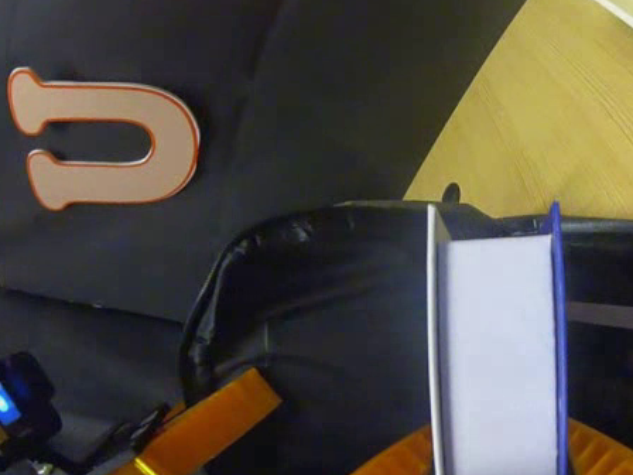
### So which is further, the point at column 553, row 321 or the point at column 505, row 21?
point at column 505, row 21

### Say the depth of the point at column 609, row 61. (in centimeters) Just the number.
34.4

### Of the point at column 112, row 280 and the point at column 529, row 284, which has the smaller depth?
point at column 529, row 284

